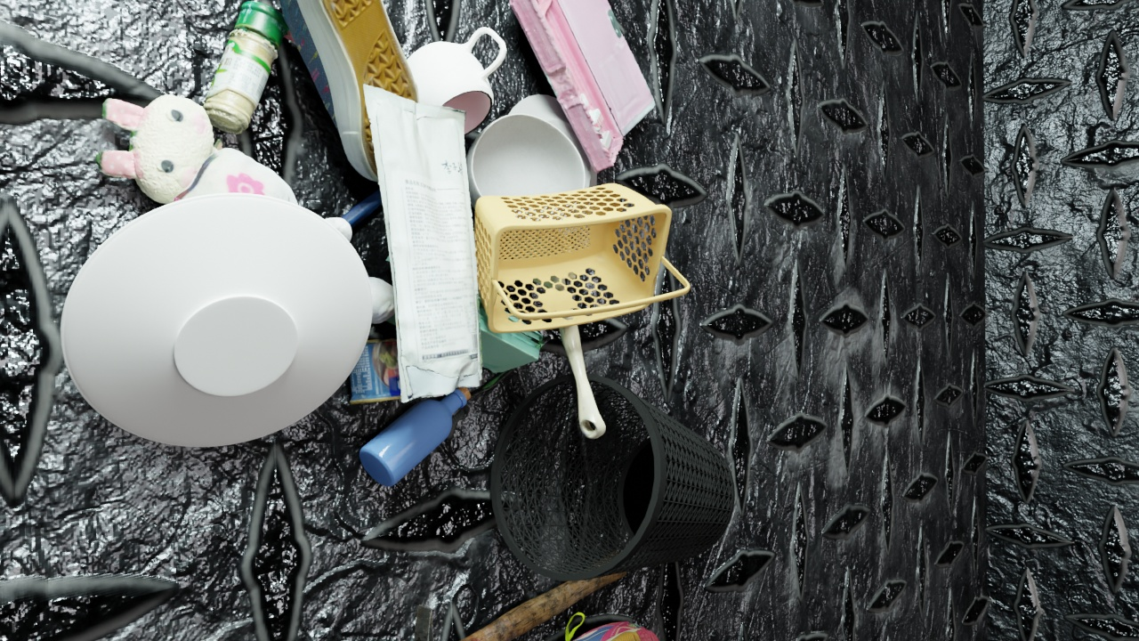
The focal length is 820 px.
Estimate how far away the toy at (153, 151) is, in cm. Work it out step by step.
Edge pixels: (102, 152), (215, 152)
Actual size across the view ≈ 9.0 cm
Size in pixels = 215 - 102 = 113 px
Depth = focal length * actual size / size in pixels = 820 * 9.0 / 113 = 65.3 cm
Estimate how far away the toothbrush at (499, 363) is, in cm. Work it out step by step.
Edge pixels: (485, 325), (455, 427)
Actual size across the view ≈ 12.1 cm
Size in pixels = sqrt((485 - 455)^2 + (427 - 325)^2) = 106 px
Depth = focal length * actual size / size in pixels = 820 * 12.1 / 106 = 93.6 cm
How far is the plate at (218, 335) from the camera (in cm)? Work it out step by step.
Edge pixels: (61, 319), (373, 319)
Actual size across the view ≈ 24.3 cm
Size in pixels = 373 - 61 = 312 px
Depth = focal length * actual size / size in pixels = 820 * 24.3 / 312 = 63.9 cm
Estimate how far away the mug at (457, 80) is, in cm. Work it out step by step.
Edge pixels: (474, 32), (474, 129)
Actual size across the view ≈ 9.7 cm
Size in pixels = 129 - 32 = 97 px
Depth = focal length * actual size / size in pixels = 820 * 9.7 / 97 = 82.0 cm
